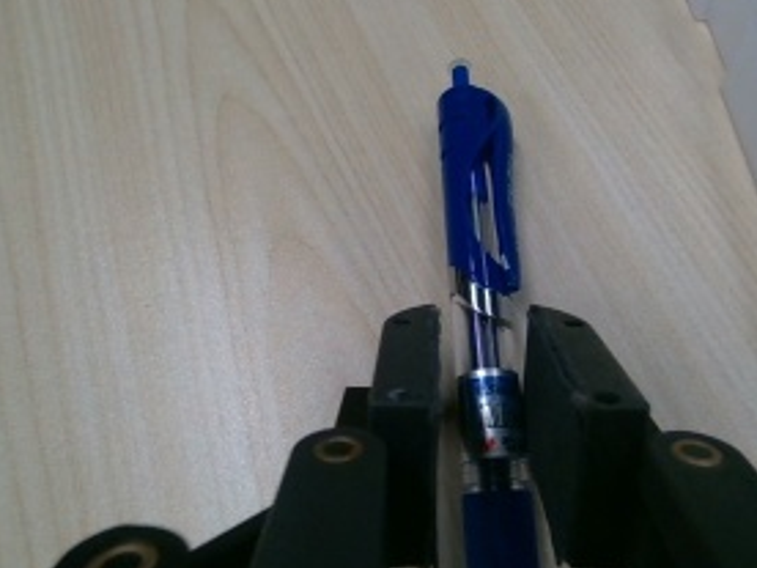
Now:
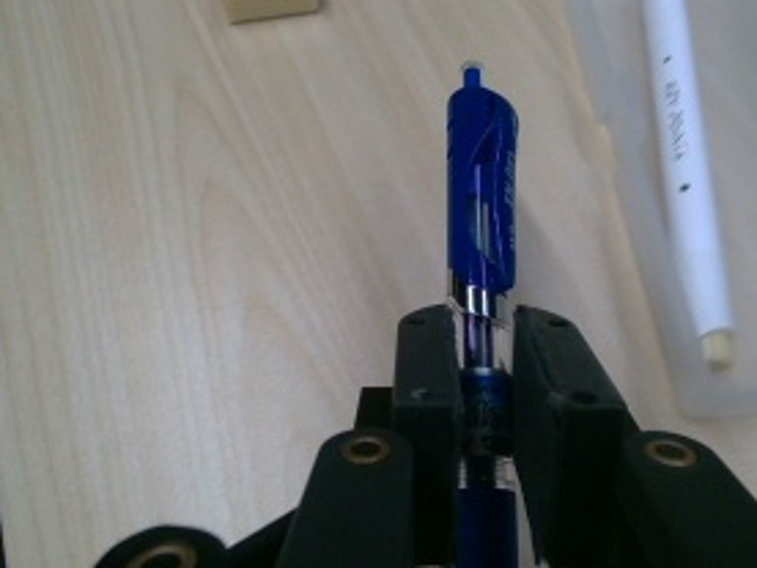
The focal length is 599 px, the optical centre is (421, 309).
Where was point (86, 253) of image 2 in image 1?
[81, 177]
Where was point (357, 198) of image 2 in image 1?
[405, 111]
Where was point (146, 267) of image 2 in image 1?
[152, 192]
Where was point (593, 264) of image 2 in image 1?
[700, 185]
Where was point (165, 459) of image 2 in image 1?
[176, 420]
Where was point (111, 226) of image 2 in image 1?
[110, 146]
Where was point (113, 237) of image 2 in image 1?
[113, 158]
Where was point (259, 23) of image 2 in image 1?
out of view
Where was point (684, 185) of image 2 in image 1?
out of view
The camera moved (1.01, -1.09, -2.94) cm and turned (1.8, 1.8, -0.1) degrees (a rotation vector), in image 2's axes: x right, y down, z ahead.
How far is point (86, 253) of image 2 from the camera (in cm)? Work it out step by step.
Match in image 1: (81, 177)
Lens distortion: small
With the camera's turn undone = (81, 177) rotated by (-1.8, -1.8, 0.1) degrees = (58, 194)
Disparity in y = 194 − 253 = -59 px
Pixels from centre = 194 − 309 = -115 px
Depth = (focal length × move down − pixels from centre × move ahead) / disparity = (599 × (-1.09) − (-115) × (-2.94)) / (-59) = (-652.91 − 338.1) / (-59) = -991.01 / (-59) = 16.8 cm
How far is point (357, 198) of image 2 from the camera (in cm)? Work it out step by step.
Match in image 1: (405, 111)
Lens distortion: small
With the camera's turn undone = (405, 111) rotated by (-1.8, -1.8, 0.1) degrees = (387, 131)
Disparity in y = 131 − 198 = -67 px
Pixels from centre = 131 − 309 = -178 px
Depth = (focal length × move down − pixels from centre × move ahead) / disparity = (599 × (-1.09) − (-178) × (-2.94)) / (-67) = (-652.91 − 523.32) / (-67) = -1176.23 / (-67) = 17.6 cm
